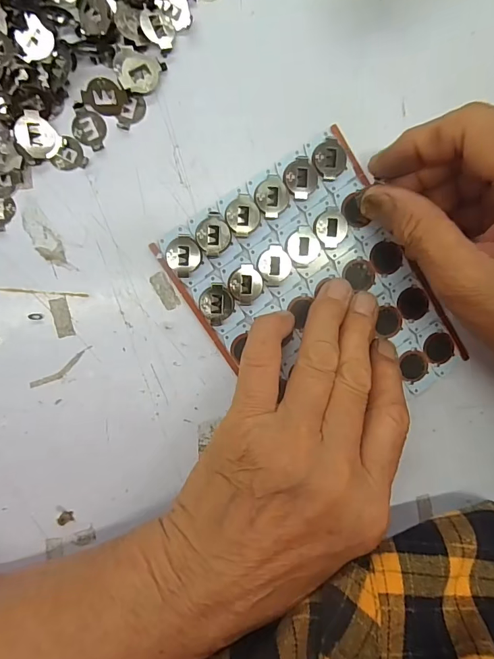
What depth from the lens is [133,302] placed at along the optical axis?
0.211 meters

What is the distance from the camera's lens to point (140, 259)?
210 mm

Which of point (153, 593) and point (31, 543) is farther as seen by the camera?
point (31, 543)

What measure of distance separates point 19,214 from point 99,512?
0.162 meters

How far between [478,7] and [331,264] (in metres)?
0.156

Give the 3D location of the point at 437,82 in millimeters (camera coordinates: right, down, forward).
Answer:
(102, -132, 216)

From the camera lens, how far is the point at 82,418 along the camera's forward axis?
0.216 m

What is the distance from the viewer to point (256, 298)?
21.5cm

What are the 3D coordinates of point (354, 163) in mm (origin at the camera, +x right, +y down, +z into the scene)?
(57, -88, 214)

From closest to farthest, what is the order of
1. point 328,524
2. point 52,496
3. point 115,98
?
point 328,524 < point 115,98 < point 52,496

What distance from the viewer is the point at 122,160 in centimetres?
20.3

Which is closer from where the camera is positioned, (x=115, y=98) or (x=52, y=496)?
(x=115, y=98)

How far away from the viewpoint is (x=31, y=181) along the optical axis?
0.200 meters

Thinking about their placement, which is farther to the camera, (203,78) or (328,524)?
(203,78)

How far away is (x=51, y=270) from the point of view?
0.205 meters

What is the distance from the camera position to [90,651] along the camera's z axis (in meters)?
0.156

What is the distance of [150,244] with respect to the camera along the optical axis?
0.207 metres

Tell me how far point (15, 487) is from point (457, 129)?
0.271 m

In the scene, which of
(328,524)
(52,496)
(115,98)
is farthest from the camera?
(52,496)

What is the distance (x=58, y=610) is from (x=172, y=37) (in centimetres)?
26.3

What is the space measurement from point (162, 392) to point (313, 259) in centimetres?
10.8

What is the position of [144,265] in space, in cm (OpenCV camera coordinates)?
(-5.3, -3.4, 21.0)

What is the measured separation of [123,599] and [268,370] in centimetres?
10.8
